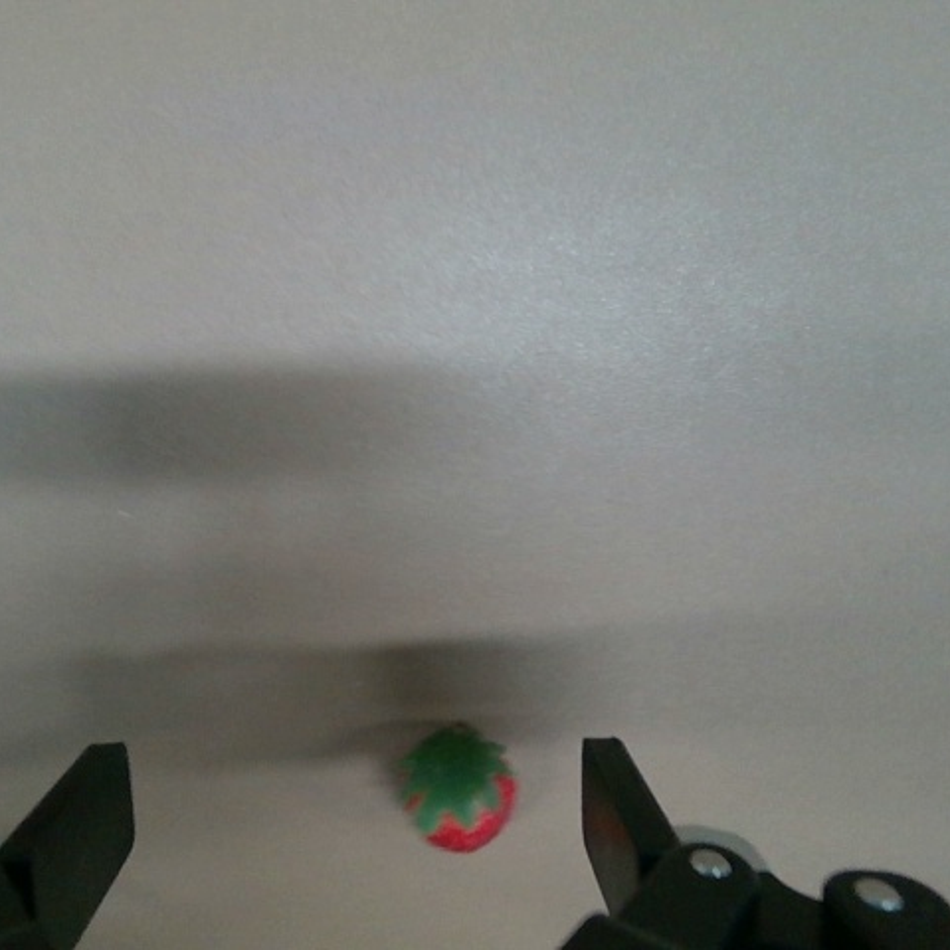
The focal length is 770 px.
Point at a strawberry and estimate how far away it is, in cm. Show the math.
Pixel: (458, 780)
Opposite edges: (428, 737), (491, 837)
Size in pixels = √((491 - 428)² + (837 - 737)²) = 118 px
Physical size ≈ 3.1 cm
Depth = focal length × physical size / size in pixels = 770 × 3.1 / 118 = 20.2 cm
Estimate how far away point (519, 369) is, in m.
0.203
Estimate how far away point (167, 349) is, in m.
0.200
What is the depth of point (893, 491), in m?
0.212
